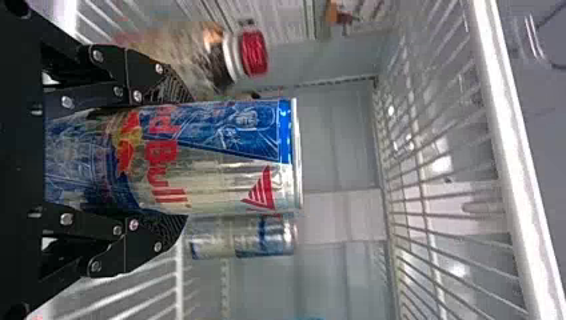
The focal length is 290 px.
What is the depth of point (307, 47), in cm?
39.6
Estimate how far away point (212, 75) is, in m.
0.239
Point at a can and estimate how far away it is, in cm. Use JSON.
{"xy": [196, 159], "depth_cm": 11.7}
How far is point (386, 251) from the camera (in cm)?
48.6
